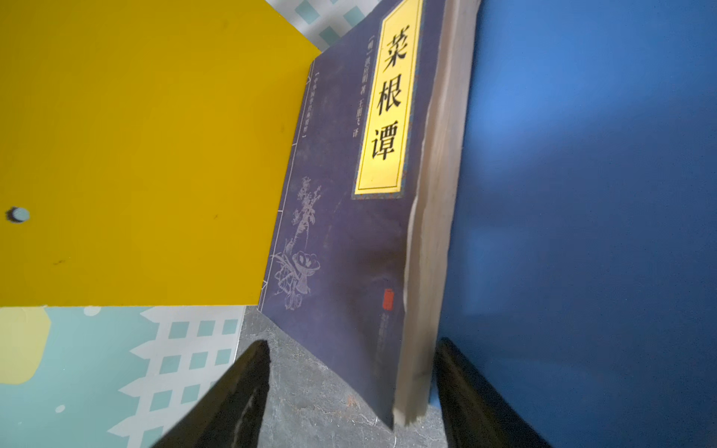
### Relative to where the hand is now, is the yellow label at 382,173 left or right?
right

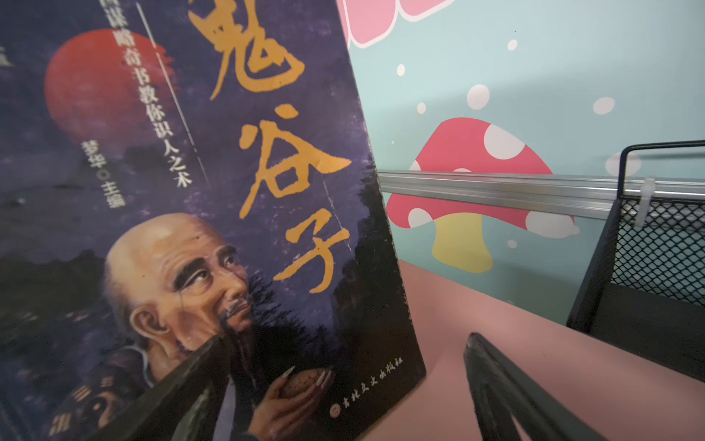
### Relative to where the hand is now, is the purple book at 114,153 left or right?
left

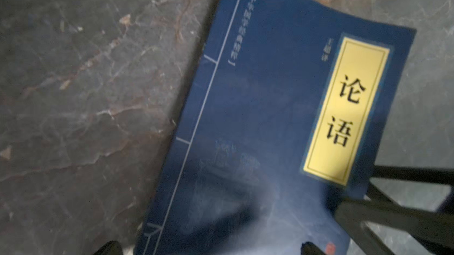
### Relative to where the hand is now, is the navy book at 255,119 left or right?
right

